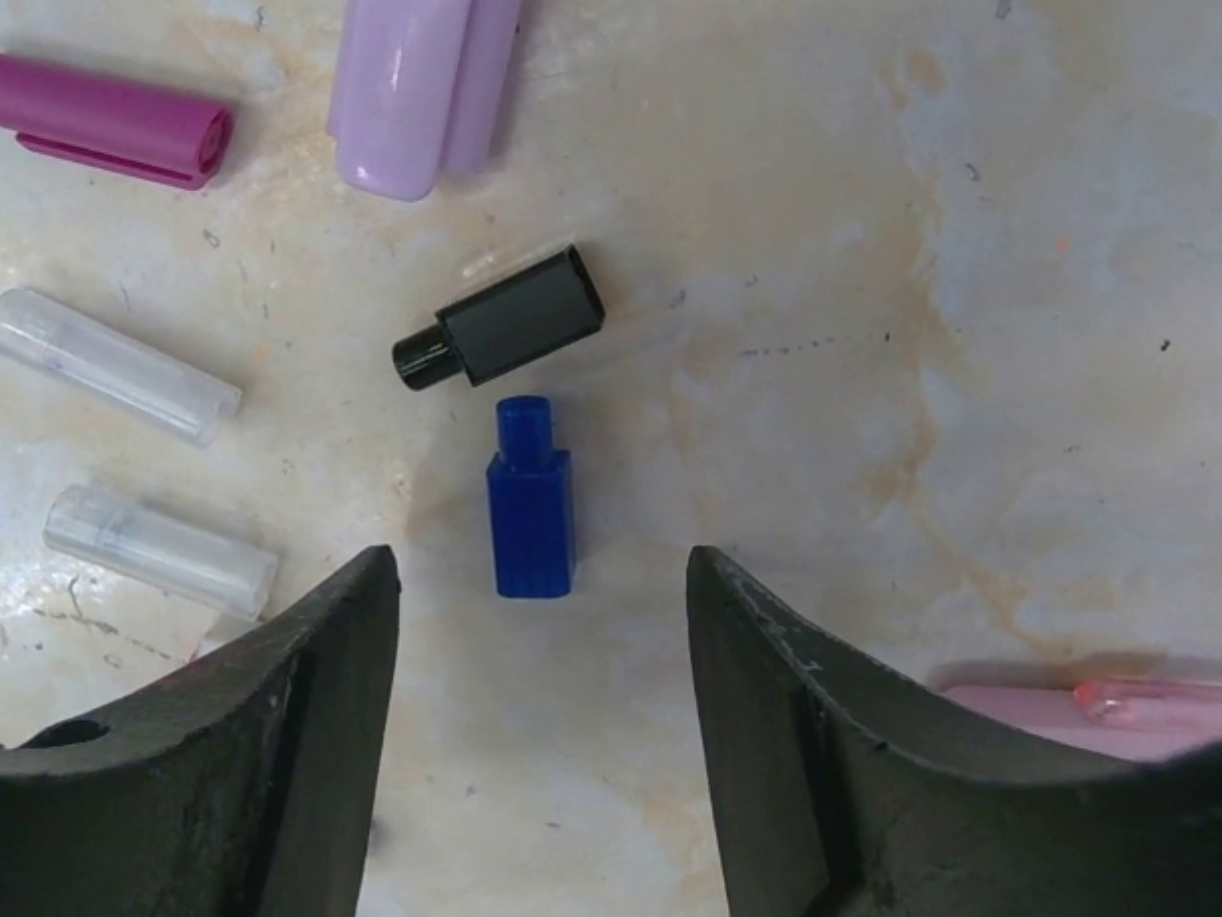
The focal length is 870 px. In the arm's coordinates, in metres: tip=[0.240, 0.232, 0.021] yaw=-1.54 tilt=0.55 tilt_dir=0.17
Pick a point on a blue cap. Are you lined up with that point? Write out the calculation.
Blue cap: pixel (526, 466)
Going straight down, the gripper lands at: (543, 561)
Error right in the image: about -0.002 m
Error up in the image: about 0.018 m
Image right, in the arm's axes = (cos(yaw), sin(yaw)) = (cos(-1.54), sin(-1.54)) = (0.031, -1.000)
Image up, in the arm's axes = (-sin(yaw), cos(yaw)) = (1.000, 0.031)
Move = error right * image right + error up * image up = -0.002 * (0.031, -1.000) + 0.018 * (1.000, 0.031) = (0.018, 0.003) m
Goal = tip + move = (0.240, 0.232) + (0.018, 0.003) = (0.258, 0.235) m
Distance to move = sqrt(0.018^2 + 0.003^2) = 0.018 m
Lined up (within 0.02 m)? 0.018 < 0.02, so yes
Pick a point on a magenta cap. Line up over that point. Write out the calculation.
Magenta cap: pixel (149, 133)
Going straight down, the gripper lands at: (543, 561)
Error right in the image: about -0.059 m
Error up in the image: about 0.069 m
Image right, in the arm's axes = (cos(yaw), sin(yaw)) = (cos(-1.54), sin(-1.54)) = (0.031, -1.000)
Image up, in the arm's axes = (-sin(yaw), cos(yaw)) = (1.000, 0.031)
Move = error right * image right + error up * image up = -0.059 * (0.031, -1.000) + 0.069 * (1.000, 0.031) = (0.067, 0.061) m
Goal = tip + move = (0.240, 0.232) + (0.067, 0.061) = (0.307, 0.293) m
Distance to move = sqrt(0.067^2 + 0.061^2) = 0.091 m
Already lined up (within 0.02 m)? 0.091 >= 0.02, so no
